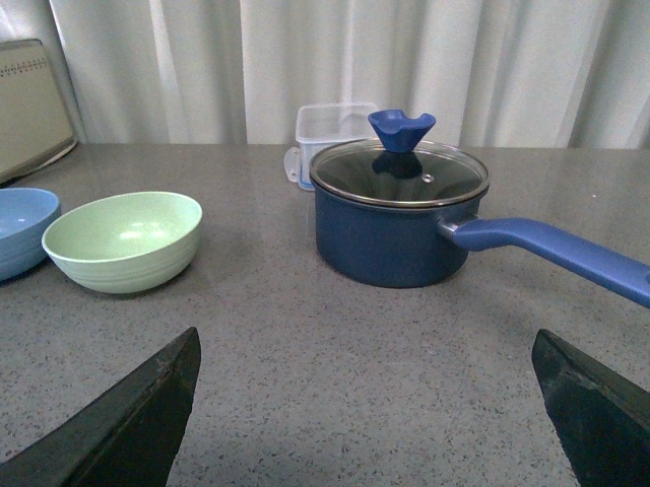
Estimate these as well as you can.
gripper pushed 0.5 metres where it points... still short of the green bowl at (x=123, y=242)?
no
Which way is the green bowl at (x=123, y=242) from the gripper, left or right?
left
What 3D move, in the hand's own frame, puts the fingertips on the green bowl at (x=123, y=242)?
left 0.214 metres, then down 0.130 metres, then forward 0.280 metres
